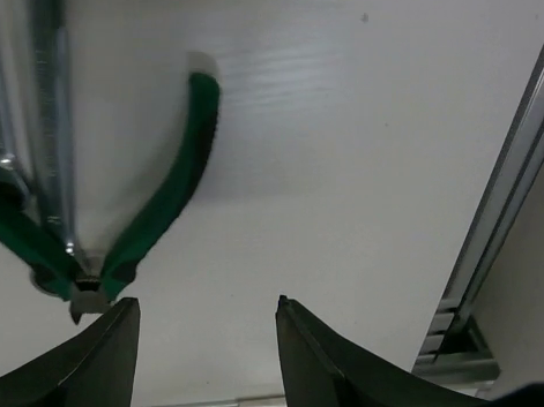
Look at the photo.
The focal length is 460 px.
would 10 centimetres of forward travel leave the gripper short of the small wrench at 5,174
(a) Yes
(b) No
(b)
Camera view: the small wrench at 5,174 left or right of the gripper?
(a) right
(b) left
(b)
